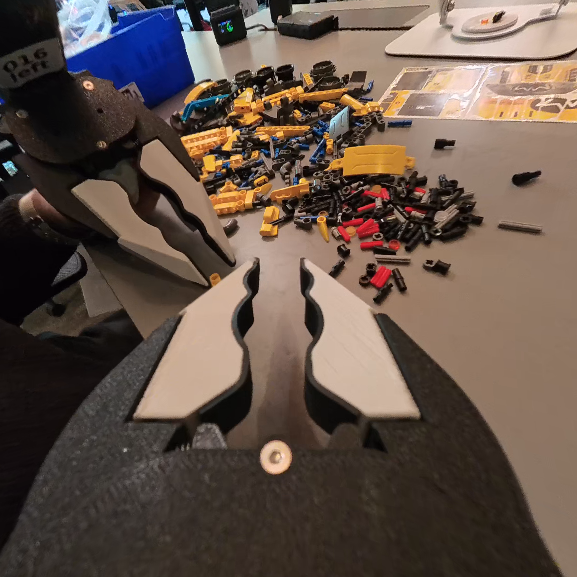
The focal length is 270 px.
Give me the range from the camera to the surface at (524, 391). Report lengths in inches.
5.2 inches or so.
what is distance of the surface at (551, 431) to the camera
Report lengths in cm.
Depth: 12.2 centimetres.
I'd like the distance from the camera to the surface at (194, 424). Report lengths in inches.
I'd estimate 2.5 inches.
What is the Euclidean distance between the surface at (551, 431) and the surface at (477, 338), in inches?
About 1.9 inches.
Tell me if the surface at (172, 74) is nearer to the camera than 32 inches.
yes
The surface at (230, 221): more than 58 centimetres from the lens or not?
no
